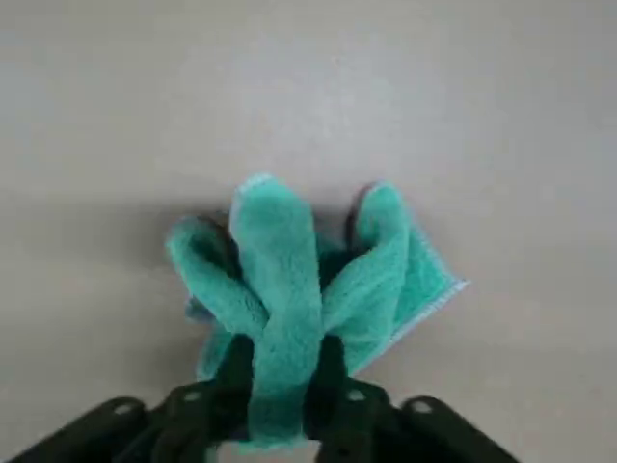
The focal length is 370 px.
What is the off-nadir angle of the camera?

9°.

